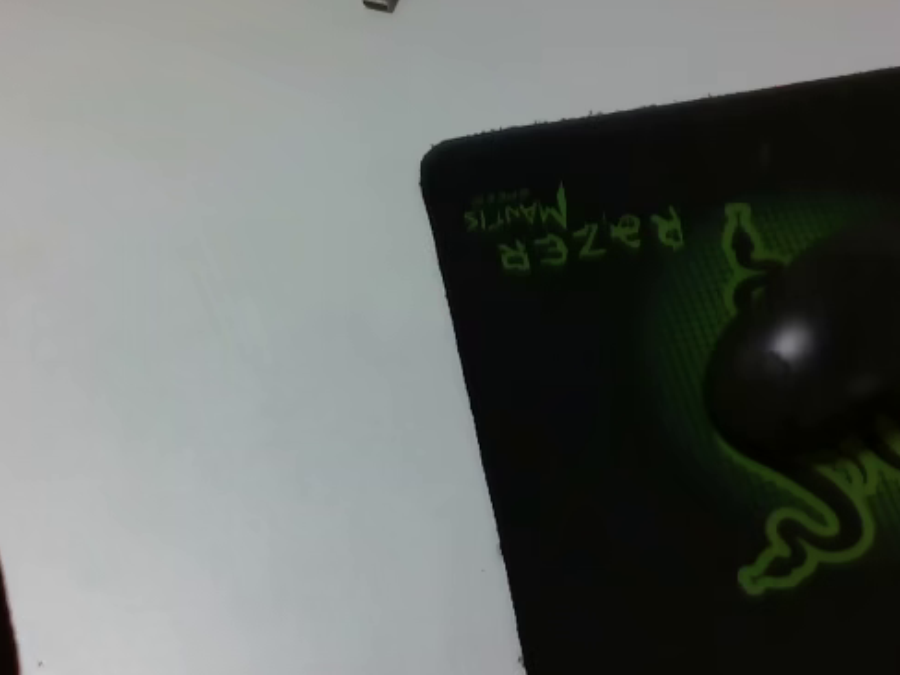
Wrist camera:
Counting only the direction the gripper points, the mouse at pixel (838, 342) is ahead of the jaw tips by 224 millimeters.
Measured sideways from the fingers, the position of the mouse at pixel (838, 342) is 126 millimeters right.
